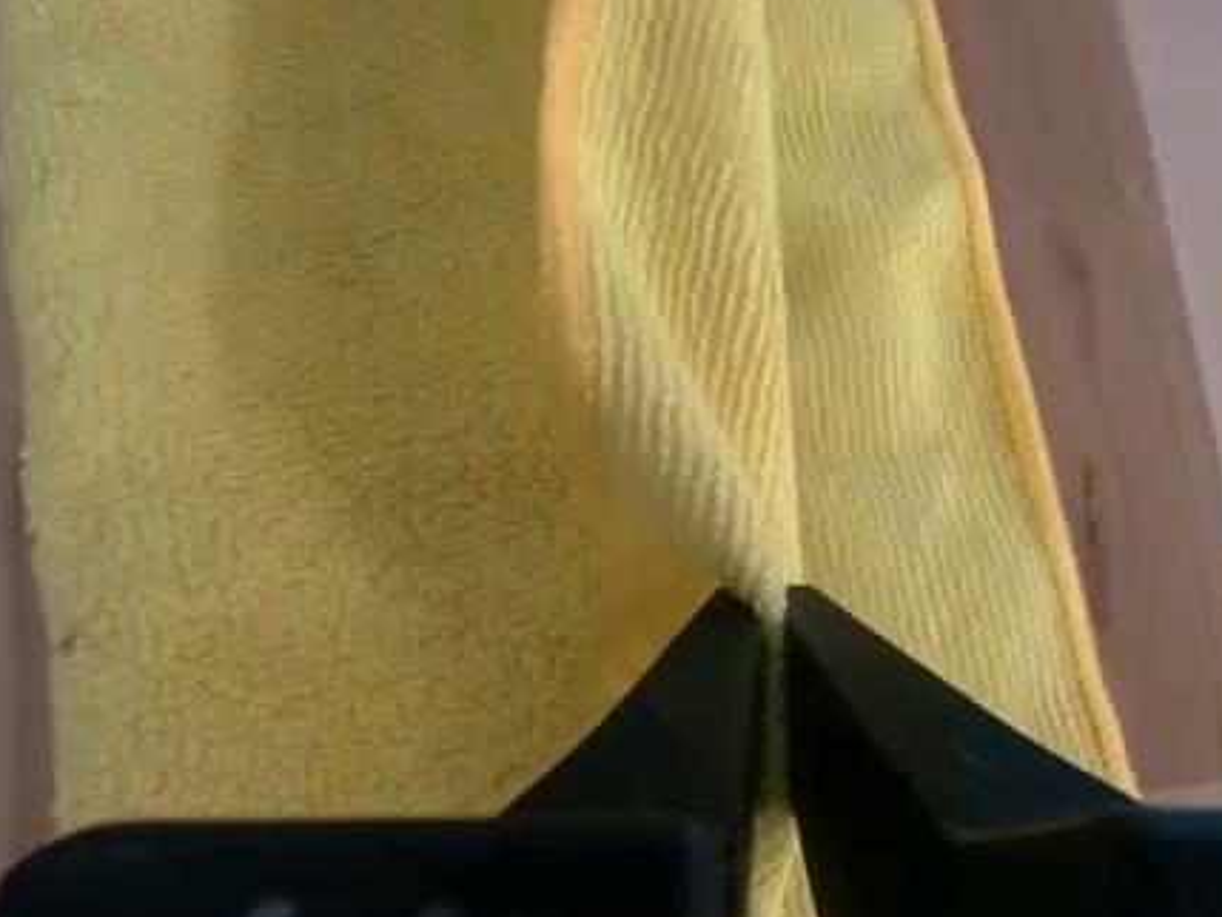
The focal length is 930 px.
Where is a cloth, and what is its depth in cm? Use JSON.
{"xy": [519, 340], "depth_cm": 13.4}
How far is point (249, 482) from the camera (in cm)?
12.6
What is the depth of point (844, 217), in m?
0.144
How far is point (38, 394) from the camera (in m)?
0.128
